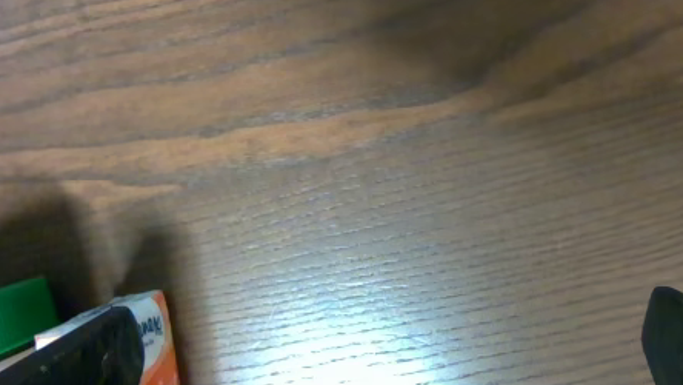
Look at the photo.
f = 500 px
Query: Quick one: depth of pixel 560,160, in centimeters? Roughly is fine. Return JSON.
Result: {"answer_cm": 20}
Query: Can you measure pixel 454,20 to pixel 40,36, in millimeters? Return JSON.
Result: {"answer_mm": 188}
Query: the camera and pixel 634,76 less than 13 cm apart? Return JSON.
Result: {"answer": false}
